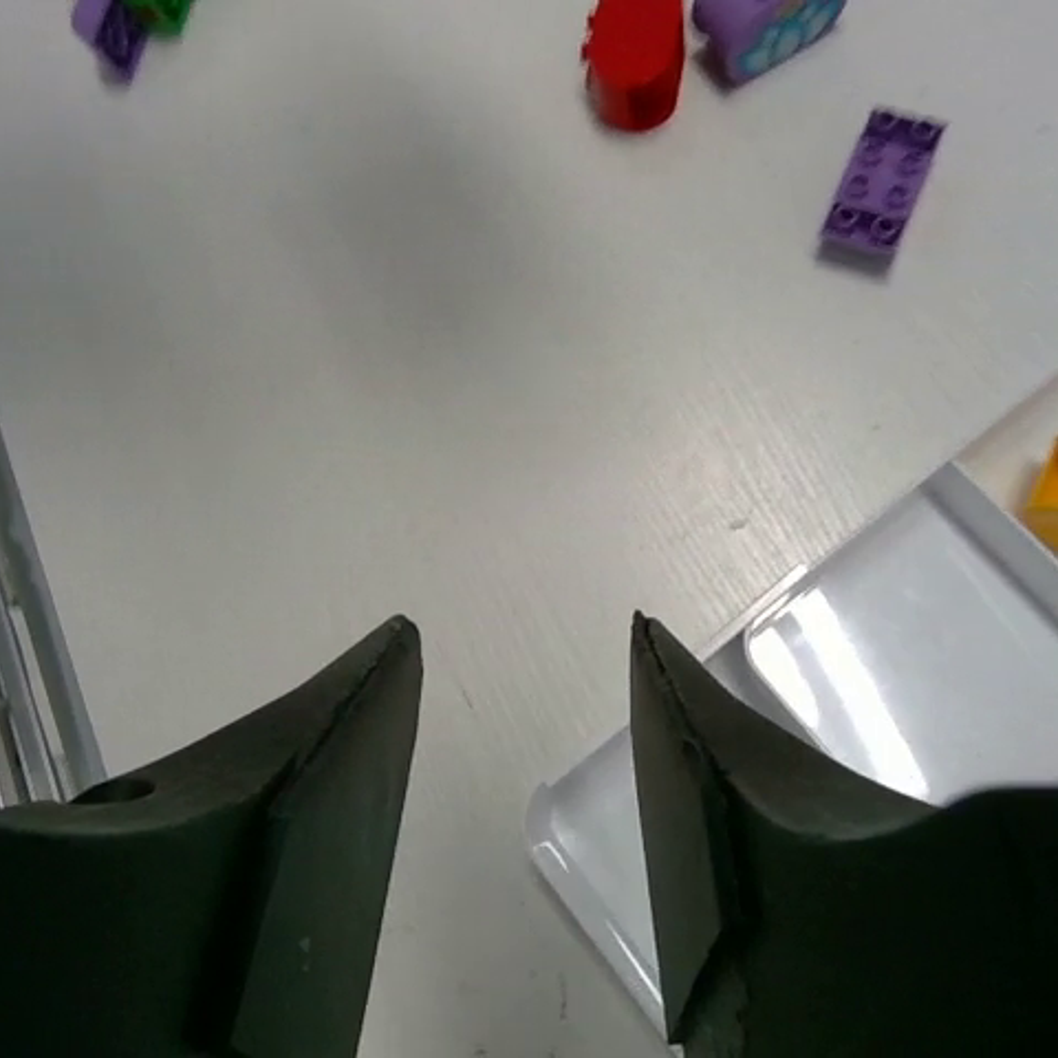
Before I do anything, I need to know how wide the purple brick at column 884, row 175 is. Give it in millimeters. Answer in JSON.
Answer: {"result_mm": 32}
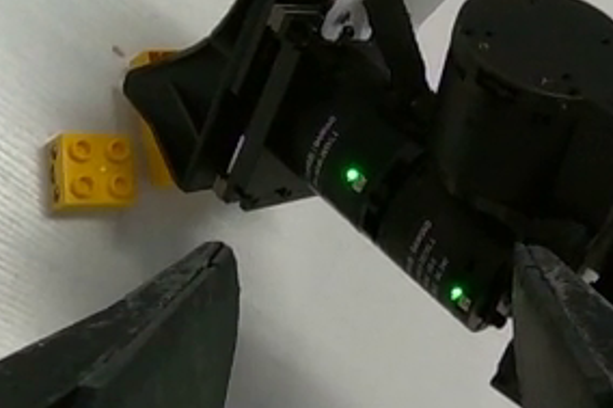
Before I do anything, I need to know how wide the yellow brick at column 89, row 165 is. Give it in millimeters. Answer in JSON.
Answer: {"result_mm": 34}
